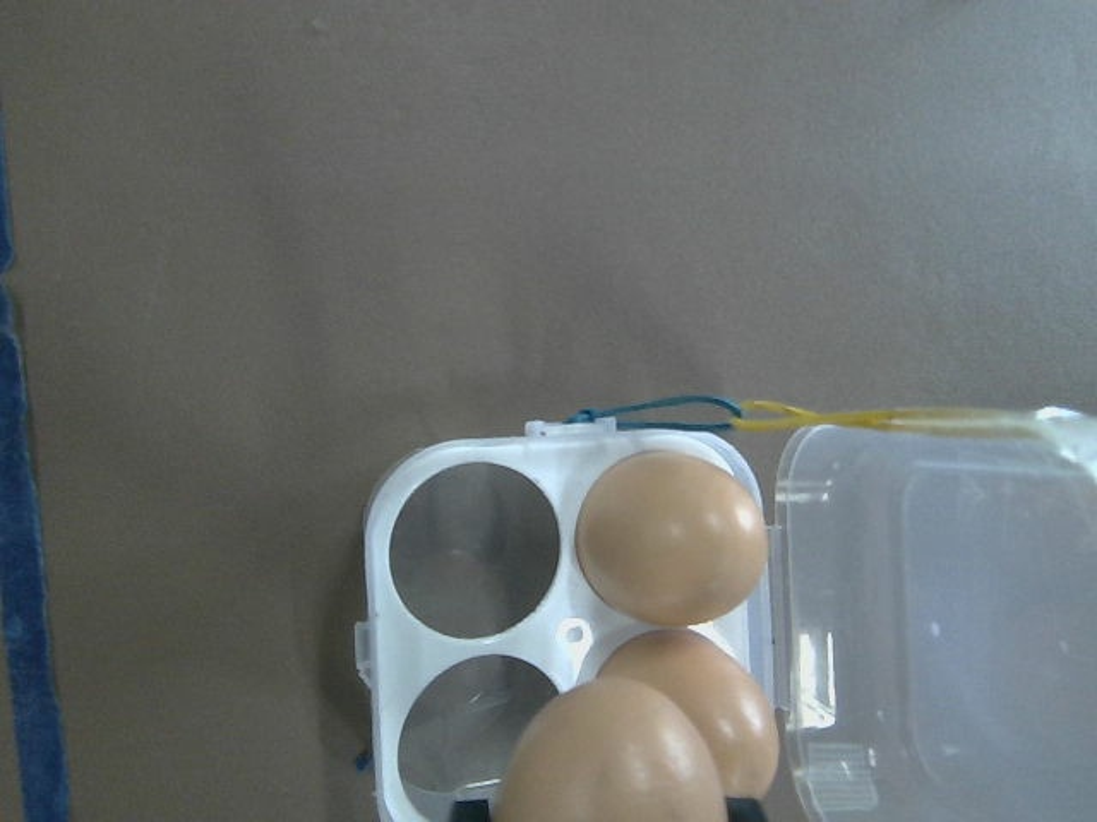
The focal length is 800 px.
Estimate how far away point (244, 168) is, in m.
0.208
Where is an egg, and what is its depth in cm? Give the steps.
Location: (672, 547)
Endpoints: (583, 500), (759, 578)
Apparent size = √((759 − 583)² + (578 − 500)²) = 193 px
Actual size ≈ 4.6 cm
Depth = focal length × actual size ÷ apparent size = 800 × 4.6 ÷ 193 = 19.1 cm
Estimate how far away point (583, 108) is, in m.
0.238
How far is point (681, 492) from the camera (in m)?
0.188
